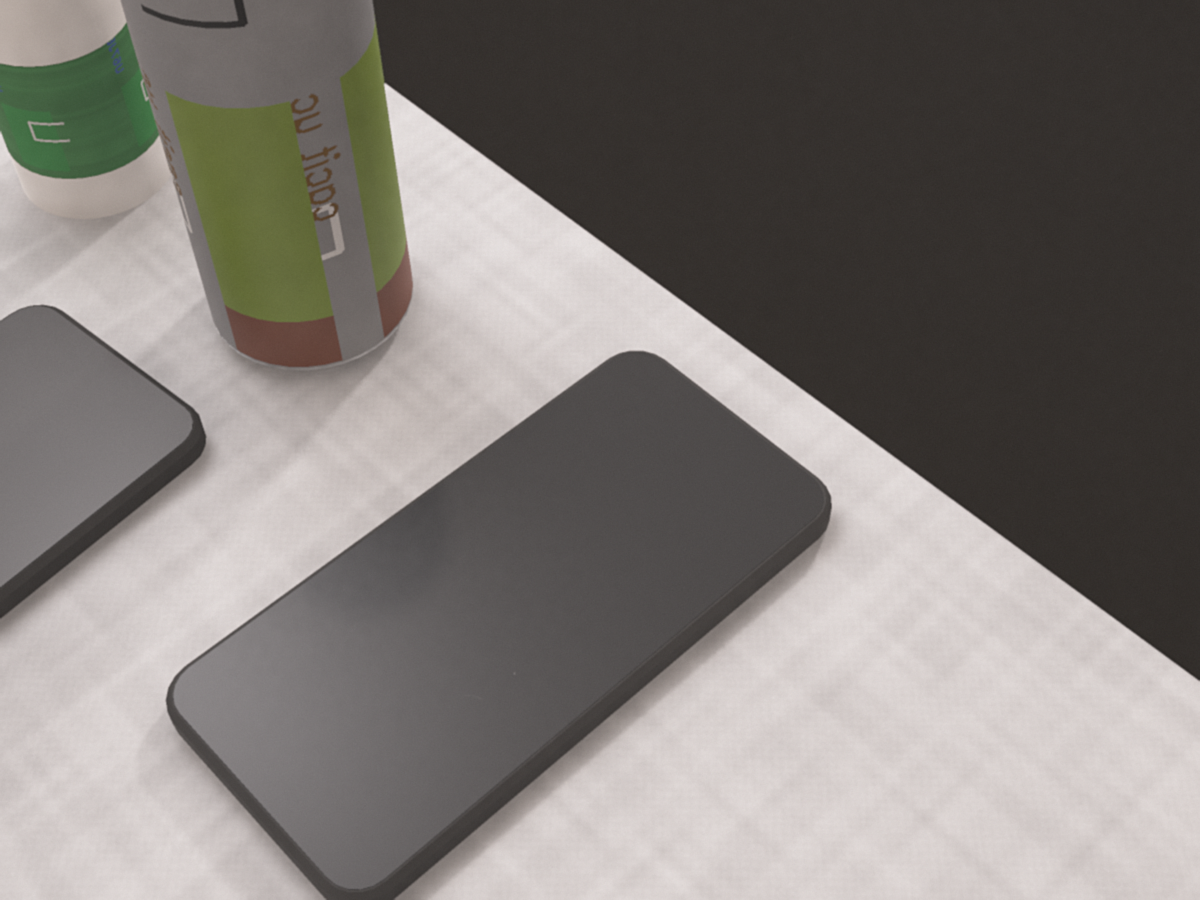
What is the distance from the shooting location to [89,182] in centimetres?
45.4

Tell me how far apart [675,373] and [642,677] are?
8.6 centimetres

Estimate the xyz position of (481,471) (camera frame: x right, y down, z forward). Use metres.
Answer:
(-0.028, 0.005, 0.398)

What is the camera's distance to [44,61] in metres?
0.422

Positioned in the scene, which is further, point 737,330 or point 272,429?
point 737,330

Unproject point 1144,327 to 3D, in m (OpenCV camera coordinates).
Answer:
(0.196, -0.044, 0.601)

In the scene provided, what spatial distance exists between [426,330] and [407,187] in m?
0.055

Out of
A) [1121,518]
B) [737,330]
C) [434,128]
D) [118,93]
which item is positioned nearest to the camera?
[118,93]

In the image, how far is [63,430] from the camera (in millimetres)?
408

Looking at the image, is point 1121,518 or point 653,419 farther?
point 1121,518

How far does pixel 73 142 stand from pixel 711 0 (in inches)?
12.43

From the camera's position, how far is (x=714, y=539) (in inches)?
15.18

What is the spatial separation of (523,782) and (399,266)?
0.139 m

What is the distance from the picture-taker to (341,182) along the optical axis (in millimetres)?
382

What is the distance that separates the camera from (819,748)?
361mm

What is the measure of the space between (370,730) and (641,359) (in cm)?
11.9

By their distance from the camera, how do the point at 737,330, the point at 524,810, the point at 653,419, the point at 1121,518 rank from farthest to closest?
the point at 737,330 → the point at 1121,518 → the point at 653,419 → the point at 524,810

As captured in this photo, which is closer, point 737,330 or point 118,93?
point 118,93

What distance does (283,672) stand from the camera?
365mm

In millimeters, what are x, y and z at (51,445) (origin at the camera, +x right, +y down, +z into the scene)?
(-133, -1, 405)

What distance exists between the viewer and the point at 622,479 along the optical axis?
396 millimetres

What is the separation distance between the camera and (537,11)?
77.8 cm

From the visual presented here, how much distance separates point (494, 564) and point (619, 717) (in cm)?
4.6
